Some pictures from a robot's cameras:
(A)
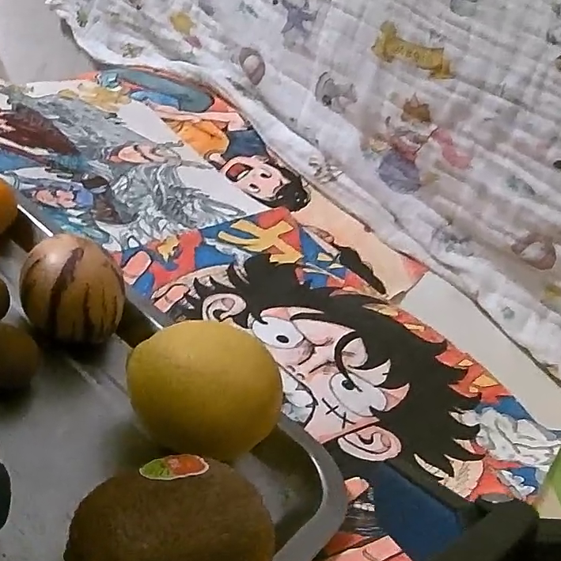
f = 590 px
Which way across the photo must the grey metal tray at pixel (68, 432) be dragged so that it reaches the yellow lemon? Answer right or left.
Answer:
right
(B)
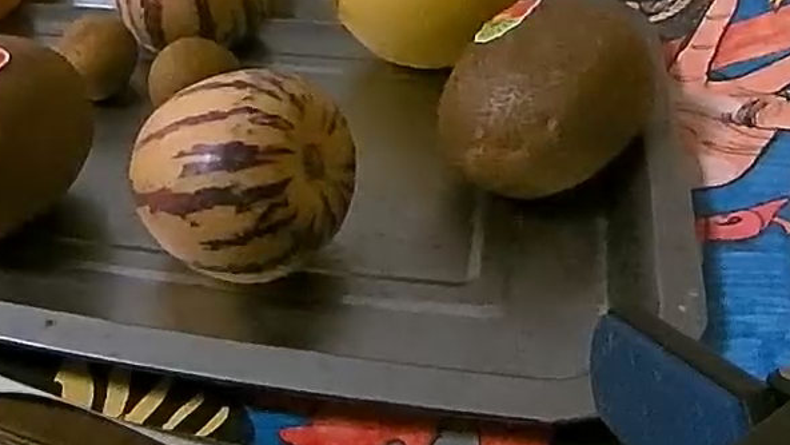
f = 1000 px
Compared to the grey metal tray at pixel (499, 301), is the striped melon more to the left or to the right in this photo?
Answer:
left
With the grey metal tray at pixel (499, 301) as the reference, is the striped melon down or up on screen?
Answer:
up
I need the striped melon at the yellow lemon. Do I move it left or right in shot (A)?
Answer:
right
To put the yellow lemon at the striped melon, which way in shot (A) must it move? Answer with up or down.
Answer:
up
